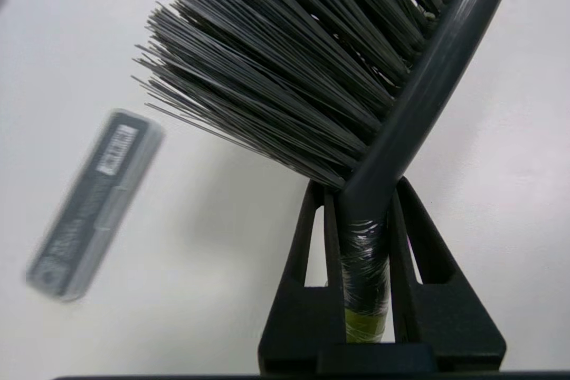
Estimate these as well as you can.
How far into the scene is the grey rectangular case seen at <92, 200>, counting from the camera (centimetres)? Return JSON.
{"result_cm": 22.6}

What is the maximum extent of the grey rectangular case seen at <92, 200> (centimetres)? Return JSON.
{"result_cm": 12.9}

